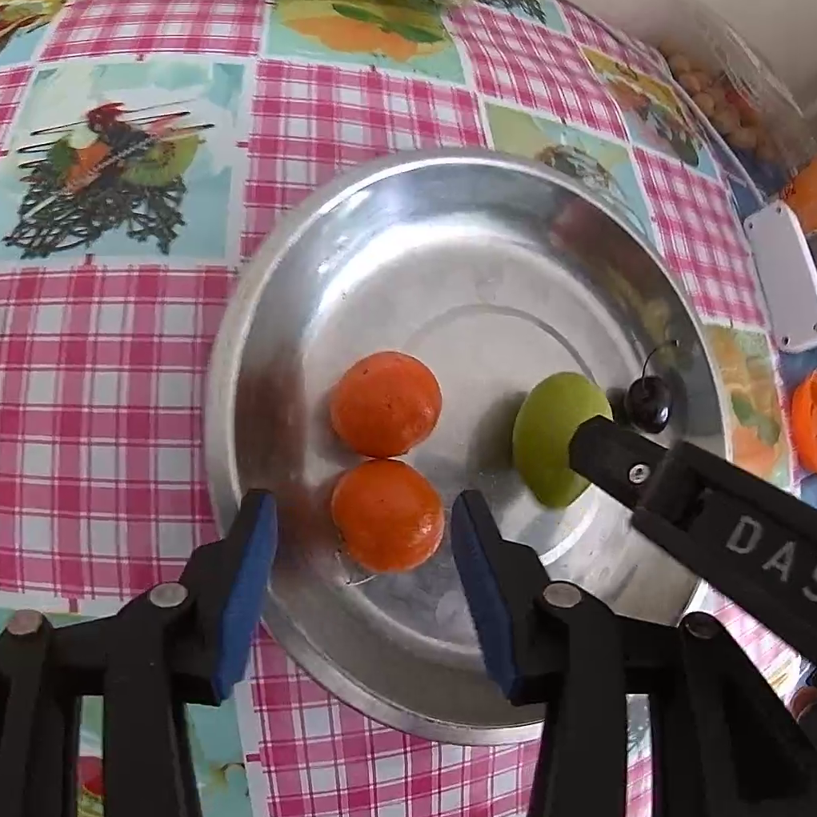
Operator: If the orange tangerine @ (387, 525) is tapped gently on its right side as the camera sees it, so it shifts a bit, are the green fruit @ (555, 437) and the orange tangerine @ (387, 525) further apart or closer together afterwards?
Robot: Further apart
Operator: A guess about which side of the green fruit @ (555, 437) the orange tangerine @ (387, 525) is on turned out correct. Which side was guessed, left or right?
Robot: Left
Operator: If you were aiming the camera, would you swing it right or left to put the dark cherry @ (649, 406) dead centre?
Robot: Right
